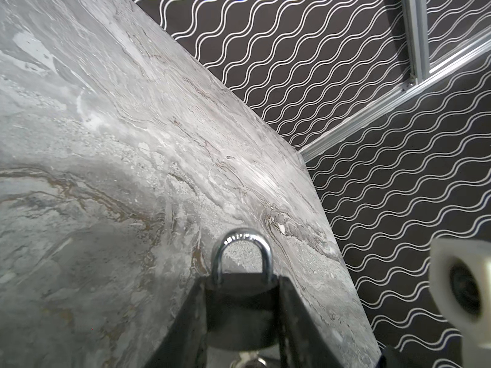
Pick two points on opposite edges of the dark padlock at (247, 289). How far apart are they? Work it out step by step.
Physical span: about 3.0 cm
Edges: (206, 290), (278, 289)
Apparent span = sqrt((278 - 206)^2 + (290 - 289)^2) = 72 px
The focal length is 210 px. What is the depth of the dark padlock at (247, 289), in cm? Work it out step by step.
Distance = focal length * physical span / apparent span = 210 * 3.0 / 72 = 8.8 cm
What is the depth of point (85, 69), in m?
0.20
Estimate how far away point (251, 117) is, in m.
0.51
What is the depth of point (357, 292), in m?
0.55
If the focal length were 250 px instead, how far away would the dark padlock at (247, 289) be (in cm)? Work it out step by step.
Distance = focal length * physical span / apparent span = 250 * 3.0 / 72 = 10.4 cm
